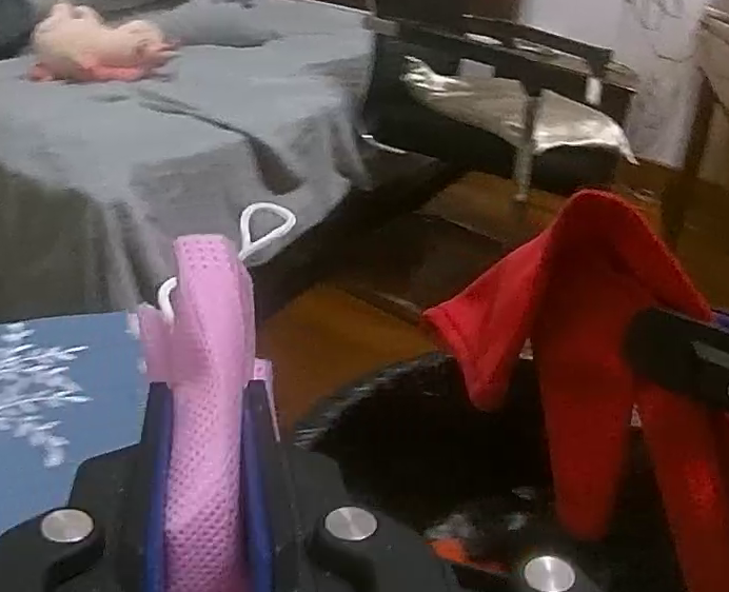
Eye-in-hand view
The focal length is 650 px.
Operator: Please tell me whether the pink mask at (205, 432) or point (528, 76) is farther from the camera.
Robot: Point (528, 76), it's more distant.
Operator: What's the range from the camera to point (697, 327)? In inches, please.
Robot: 5.8 in or so.
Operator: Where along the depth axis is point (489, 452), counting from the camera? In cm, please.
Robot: It's roughly 48.0 cm from the lens.
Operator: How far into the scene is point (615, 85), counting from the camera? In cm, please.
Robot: 211.7 cm or so.
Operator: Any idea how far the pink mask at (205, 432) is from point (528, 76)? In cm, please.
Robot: Just about 112.0 cm.
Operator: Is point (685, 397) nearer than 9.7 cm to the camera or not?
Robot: No
